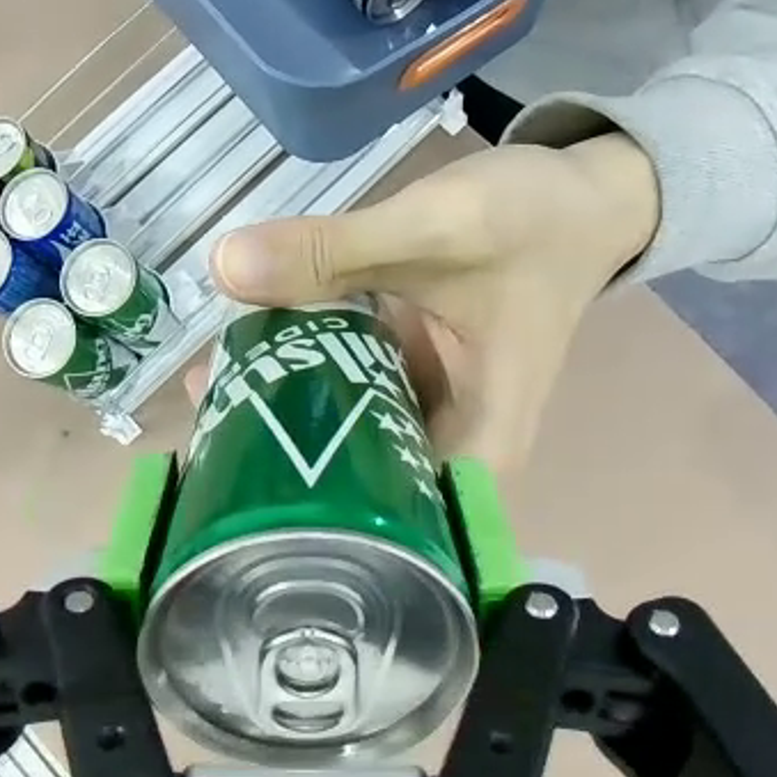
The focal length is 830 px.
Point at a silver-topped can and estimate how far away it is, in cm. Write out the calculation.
Position in the image: (49, 344)
Edges: (46, 381), (84, 323)
Apparent size = sqrt((84 - 46)**2 + (381 - 323)**2) = 69 px
True size ~ 4.4 cm
Distance from the camera = focal length * true size / apparent size = 830 * 4.4 / 69 = 52.9 cm
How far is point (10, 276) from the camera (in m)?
0.532
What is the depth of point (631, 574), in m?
0.548
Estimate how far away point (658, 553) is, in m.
0.548
